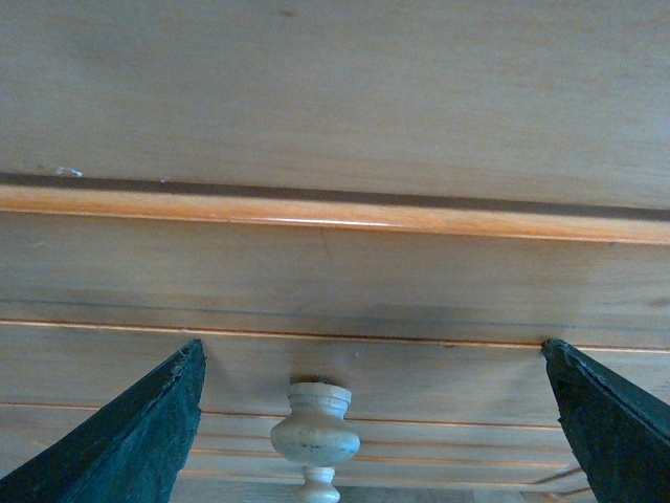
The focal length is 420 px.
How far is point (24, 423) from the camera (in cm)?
16.2
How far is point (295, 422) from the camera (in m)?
0.111
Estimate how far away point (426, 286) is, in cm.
7.8
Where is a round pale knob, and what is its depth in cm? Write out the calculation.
Position in the image: (315, 428)
Endpoints: (275, 426), (351, 456)
Size in the image = sqrt((351 - 275)**2 + (456 - 426)**2) = 82 px
True size ~ 2.2 cm
Depth = focal length * true size / size in the image = 420 * 2.2 / 82 = 11.3 cm
